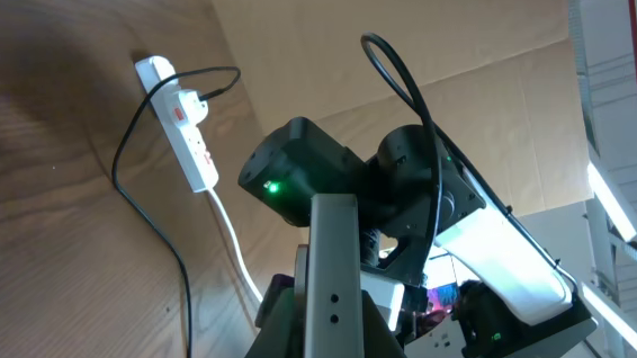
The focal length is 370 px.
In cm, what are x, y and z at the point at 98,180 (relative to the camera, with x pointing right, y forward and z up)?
(-23.6, 40.2, -0.2)

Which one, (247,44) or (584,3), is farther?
(584,3)

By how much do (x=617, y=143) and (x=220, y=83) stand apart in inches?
128.20

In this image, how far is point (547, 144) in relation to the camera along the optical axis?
0.869 meters

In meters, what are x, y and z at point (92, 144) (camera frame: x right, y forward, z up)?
(-0.245, 0.409, 0.037)

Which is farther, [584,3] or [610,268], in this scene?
[610,268]

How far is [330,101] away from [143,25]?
0.463m

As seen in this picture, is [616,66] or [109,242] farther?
[616,66]

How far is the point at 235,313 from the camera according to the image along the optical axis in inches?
23.35

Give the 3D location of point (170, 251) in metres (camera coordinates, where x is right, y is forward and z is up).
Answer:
(-0.191, 0.483, -0.094)

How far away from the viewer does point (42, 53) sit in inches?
15.00

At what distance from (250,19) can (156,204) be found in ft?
1.951

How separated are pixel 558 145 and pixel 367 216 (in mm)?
821

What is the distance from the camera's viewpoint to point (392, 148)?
0.282 metres

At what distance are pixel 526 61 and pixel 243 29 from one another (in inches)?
26.72

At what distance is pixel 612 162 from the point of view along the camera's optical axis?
2.829 m

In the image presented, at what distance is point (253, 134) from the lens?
0.920 m

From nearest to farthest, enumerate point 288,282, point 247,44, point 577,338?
point 288,282 < point 577,338 < point 247,44

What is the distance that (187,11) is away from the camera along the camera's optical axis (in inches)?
29.76

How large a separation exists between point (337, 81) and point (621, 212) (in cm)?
271.5

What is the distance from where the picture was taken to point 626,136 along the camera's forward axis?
8.934 ft

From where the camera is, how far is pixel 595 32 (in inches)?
104.10

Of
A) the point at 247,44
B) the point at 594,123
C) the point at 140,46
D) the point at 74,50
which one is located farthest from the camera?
the point at 594,123
